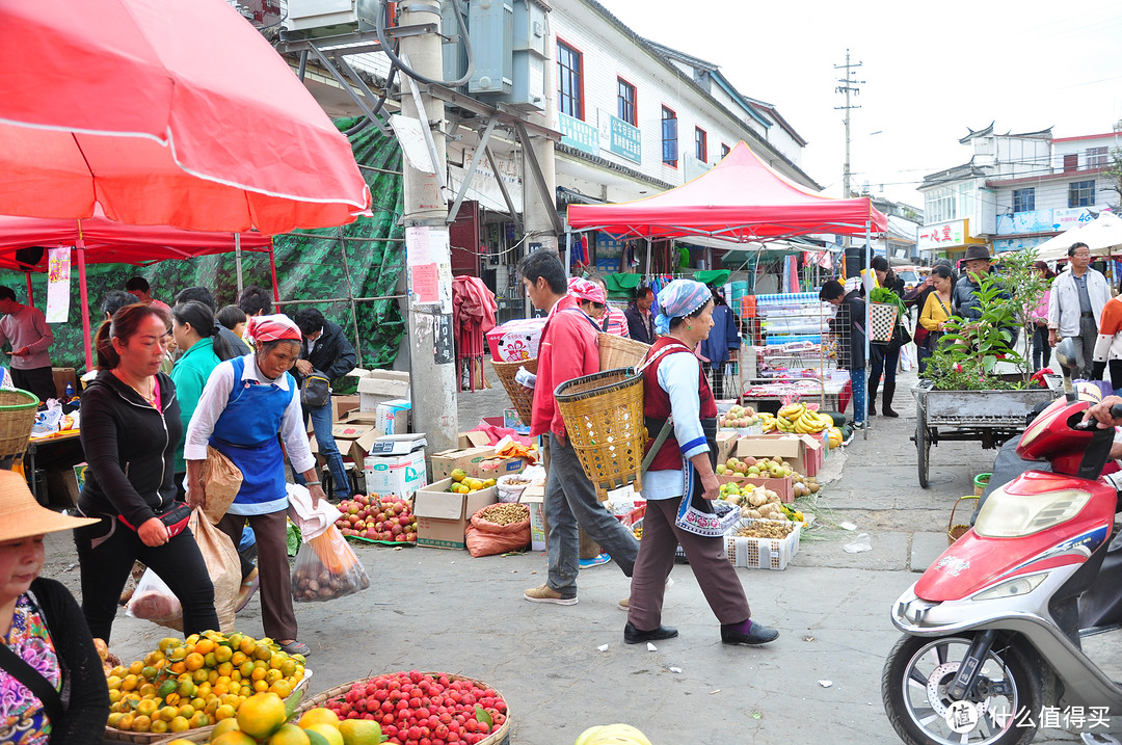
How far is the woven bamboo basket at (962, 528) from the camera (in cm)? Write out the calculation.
Endpoints: (966, 495), (948, 546)
True size ≈ 34.5 cm
Apparent size = √((966 - 948)² + (546 - 495)²) = 54 px
Focal length ≈ 860 px
Distance = focal length × true size / apparent size = 860 × 34.5 / 54 = 549.4 cm
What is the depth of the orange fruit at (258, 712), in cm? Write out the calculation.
Endpoints: (236, 716), (286, 716)
True size ≈ 15.8 cm
Apparent size = 286 - 236 = 50 px
Distance = focal length × true size / apparent size = 860 × 15.8 / 50 = 271.8 cm
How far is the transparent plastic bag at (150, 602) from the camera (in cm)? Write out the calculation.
Endpoints: (126, 607), (182, 623)
True size ≈ 28.9 cm
Apparent size = √((182 - 126)² + (623 - 607)²) = 58 px
Distance = focal length × true size / apparent size = 860 × 28.9 / 58 = 428.5 cm
